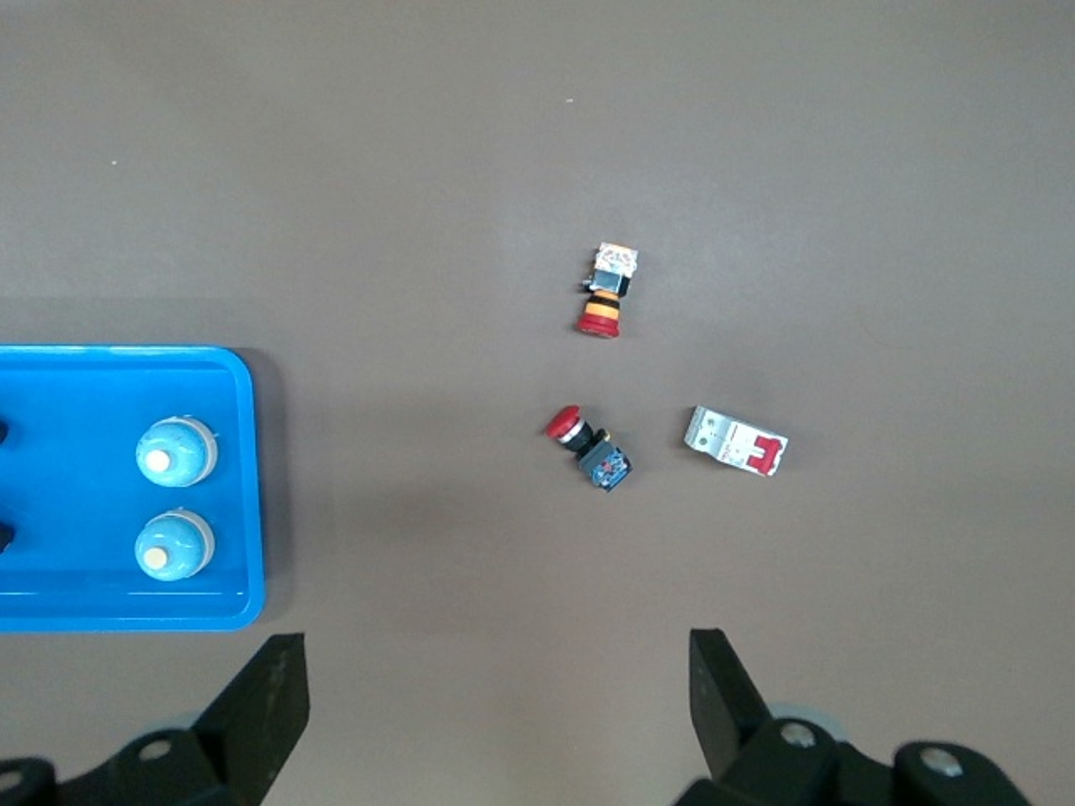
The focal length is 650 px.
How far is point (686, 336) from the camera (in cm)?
59.3
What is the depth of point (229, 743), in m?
0.114
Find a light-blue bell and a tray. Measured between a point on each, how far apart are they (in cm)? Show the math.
Light-blue bell: pixel (177, 449), depth: about 56.5 cm
Tray: pixel (76, 403), depth: about 59.6 cm
Gap across the image: about 11.8 cm
Depth gap = 59.6 - 56.5 = 3.1 cm
Total distance = sqrt(gap across the image^2 + depth gap^2) = sqrt(11.8^2 + 3.1^2) = 12.2 cm
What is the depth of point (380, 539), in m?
0.617
